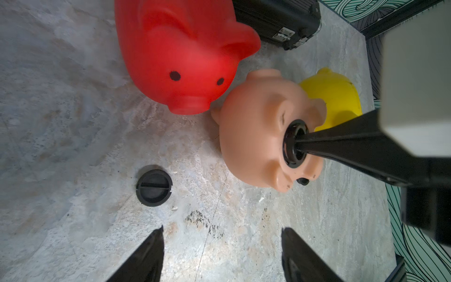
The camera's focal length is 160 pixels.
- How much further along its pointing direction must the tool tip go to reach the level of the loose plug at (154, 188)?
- ~68 millimeters
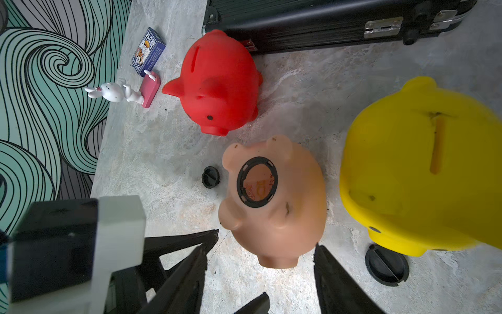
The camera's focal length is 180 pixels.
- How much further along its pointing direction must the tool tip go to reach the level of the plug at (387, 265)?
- ~55 millimeters
